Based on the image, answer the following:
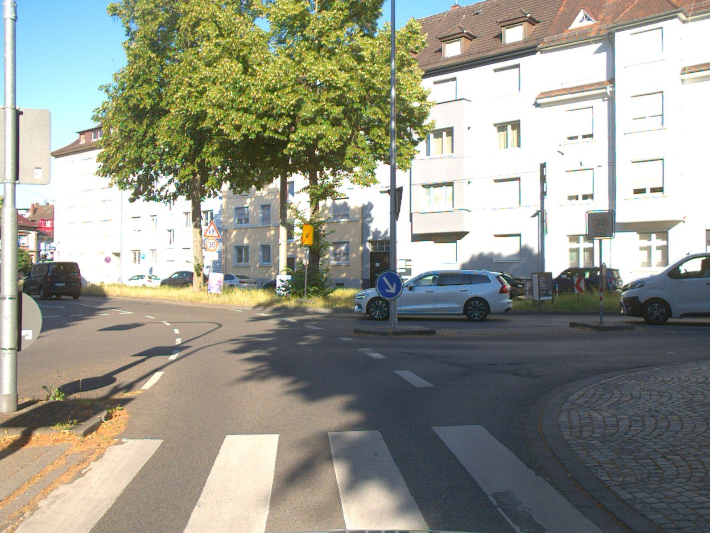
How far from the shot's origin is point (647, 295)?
1927cm

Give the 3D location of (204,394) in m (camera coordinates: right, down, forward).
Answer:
(-1.83, 1.49, 8.77)

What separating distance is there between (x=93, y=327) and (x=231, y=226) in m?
37.9

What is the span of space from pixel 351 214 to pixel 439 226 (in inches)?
311

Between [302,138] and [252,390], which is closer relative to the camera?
[252,390]

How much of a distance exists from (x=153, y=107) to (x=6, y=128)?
26845mm

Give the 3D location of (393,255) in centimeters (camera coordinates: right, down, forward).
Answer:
(253, -71, 4790)

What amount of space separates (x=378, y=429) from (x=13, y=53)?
5106 mm

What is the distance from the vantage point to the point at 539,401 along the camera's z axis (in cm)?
820

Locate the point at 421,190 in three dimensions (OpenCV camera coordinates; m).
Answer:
(4.13, -4.50, 44.94)

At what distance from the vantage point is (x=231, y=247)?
2272 inches

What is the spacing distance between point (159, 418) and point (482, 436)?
331 cm

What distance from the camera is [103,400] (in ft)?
27.2

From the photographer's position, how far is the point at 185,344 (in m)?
14.7

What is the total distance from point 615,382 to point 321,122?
1988cm

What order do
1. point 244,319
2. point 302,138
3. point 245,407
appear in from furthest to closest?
point 302,138, point 244,319, point 245,407

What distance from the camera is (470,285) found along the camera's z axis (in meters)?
21.1

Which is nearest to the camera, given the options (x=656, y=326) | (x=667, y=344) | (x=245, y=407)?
(x=245, y=407)

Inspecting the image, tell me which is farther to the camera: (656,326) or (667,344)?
(656,326)

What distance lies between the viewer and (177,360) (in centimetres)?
1199

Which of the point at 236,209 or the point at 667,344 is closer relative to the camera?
the point at 667,344

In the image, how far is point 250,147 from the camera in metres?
30.0

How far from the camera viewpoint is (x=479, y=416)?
7377 millimetres
